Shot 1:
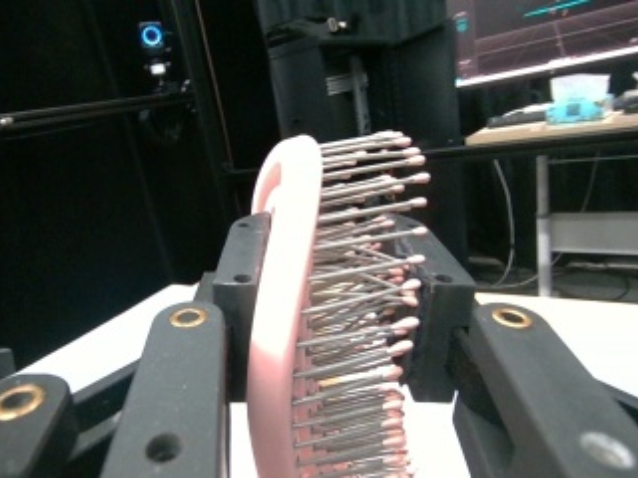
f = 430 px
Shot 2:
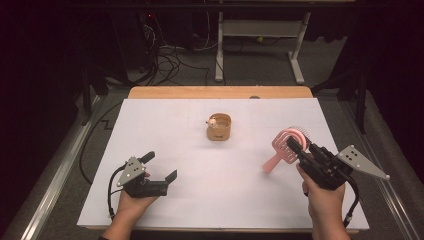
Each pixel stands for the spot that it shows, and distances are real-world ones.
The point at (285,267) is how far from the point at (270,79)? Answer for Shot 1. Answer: 1.48 m.
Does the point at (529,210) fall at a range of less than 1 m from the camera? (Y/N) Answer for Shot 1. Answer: N.
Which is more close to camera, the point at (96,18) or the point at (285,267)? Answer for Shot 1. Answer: The point at (285,267).
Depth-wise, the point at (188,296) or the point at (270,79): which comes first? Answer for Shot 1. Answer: The point at (188,296).
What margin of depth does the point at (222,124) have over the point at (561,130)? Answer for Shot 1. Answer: 0.47 m.
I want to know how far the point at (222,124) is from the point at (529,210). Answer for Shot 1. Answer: 1.18 m.
